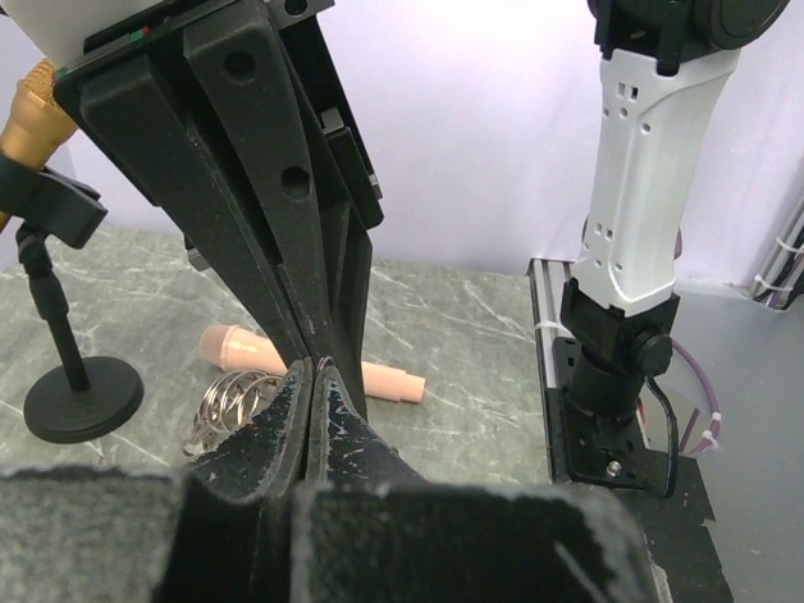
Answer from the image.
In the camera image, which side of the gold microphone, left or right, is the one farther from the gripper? left
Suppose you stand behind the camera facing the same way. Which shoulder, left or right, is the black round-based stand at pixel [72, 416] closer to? left
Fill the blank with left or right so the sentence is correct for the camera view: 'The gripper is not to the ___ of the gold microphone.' left
